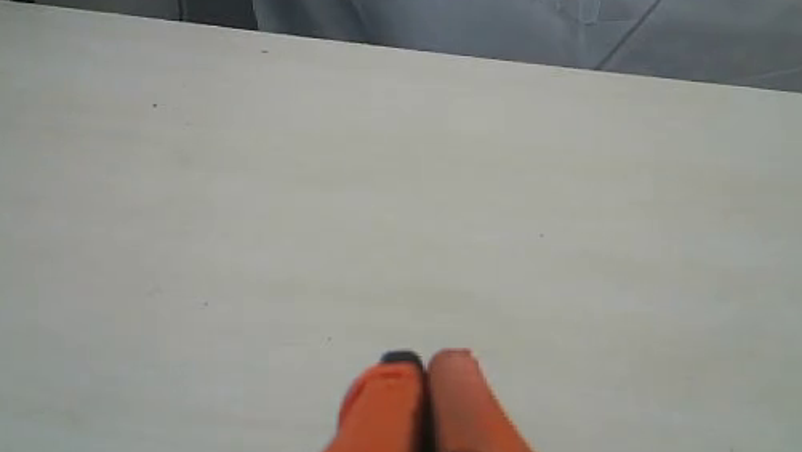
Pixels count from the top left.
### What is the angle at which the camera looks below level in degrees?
Around 35°

